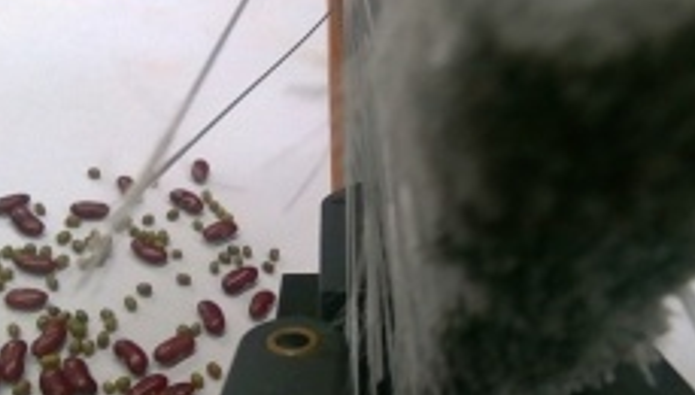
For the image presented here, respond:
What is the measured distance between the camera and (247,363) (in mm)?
72

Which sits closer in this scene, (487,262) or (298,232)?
(487,262)

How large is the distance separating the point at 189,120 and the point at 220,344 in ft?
0.497

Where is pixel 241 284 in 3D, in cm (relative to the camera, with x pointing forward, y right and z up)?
(25.4, -4.1, -3.4)

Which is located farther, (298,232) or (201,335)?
(298,232)

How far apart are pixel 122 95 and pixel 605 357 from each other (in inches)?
12.85

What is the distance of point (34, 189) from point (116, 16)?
18.8 cm

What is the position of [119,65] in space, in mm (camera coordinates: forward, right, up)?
(373, -128, 74)

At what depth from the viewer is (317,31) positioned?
47.7 cm

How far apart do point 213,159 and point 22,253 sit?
0.104 metres

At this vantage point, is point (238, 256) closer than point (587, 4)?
No

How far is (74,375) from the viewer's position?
203 mm

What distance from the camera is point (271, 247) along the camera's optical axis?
0.279 metres

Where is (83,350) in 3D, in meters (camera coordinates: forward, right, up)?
(0.214, -0.088, -0.051)

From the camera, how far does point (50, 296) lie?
0.231 metres

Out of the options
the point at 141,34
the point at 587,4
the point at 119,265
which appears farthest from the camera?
the point at 141,34

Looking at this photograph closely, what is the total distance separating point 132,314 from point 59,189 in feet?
0.254

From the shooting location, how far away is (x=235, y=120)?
357 millimetres

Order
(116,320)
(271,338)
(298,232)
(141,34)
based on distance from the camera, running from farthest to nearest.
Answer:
1. (141,34)
2. (298,232)
3. (116,320)
4. (271,338)

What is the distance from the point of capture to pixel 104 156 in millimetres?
304

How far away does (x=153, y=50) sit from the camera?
0.397 metres

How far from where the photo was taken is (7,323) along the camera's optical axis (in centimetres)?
21.7

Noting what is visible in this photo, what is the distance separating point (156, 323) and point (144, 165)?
0.097 metres
